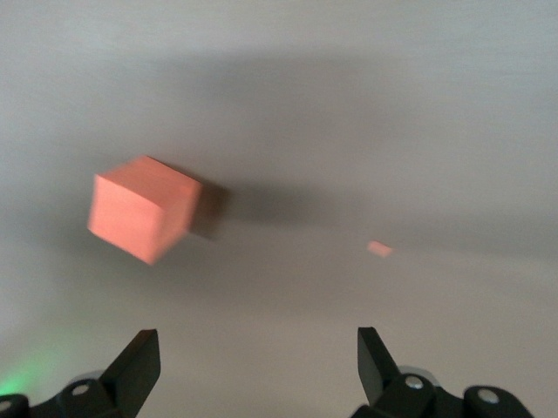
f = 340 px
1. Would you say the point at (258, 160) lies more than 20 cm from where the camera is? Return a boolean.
true
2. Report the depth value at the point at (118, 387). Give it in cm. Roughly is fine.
approx. 11 cm
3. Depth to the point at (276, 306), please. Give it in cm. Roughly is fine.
approx. 35 cm
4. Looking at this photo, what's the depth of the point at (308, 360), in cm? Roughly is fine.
approx. 36 cm
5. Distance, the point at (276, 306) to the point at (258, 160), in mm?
approx. 152 mm
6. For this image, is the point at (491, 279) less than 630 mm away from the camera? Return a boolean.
true
